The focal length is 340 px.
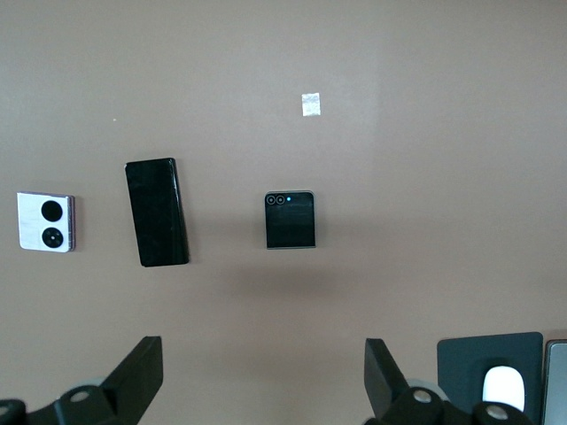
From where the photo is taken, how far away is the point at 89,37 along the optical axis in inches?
18.30

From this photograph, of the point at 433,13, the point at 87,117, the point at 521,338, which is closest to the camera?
the point at 433,13

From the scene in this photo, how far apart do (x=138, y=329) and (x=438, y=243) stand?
48.2cm

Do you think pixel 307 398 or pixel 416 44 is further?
pixel 307 398

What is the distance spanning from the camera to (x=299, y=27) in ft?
1.492

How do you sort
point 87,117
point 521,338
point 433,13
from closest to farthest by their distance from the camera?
1. point 433,13
2. point 87,117
3. point 521,338

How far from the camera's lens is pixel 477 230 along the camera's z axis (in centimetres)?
49.9

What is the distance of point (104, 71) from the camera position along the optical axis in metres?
0.473

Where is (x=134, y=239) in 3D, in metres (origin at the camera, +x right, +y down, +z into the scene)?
(-0.230, 0.035, 0.517)

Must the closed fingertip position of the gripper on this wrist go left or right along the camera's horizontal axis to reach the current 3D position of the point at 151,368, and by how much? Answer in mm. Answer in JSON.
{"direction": "left", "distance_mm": 44}

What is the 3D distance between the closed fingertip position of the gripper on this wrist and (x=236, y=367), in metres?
0.432

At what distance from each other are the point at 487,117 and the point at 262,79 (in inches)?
12.36

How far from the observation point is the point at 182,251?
0.509 m

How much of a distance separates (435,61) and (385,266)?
0.964 feet

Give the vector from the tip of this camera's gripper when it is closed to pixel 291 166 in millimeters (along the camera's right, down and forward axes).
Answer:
(18, -133, 326)

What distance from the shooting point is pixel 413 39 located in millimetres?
454

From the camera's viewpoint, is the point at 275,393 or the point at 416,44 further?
the point at 275,393

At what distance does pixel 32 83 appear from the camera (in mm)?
478

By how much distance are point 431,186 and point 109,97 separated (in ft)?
1.554

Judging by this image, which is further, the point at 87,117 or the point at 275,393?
the point at 275,393

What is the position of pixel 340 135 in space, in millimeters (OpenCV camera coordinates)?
(76, -112, 480)

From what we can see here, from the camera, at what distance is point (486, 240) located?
1.644ft

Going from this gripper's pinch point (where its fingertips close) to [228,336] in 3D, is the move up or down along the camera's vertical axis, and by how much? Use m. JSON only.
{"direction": "down", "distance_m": 0.127}

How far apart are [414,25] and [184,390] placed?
2.112ft

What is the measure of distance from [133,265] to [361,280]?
1.141ft

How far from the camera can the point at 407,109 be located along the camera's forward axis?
0.471 meters

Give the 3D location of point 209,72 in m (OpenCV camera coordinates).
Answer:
(-0.105, -0.198, 0.469)
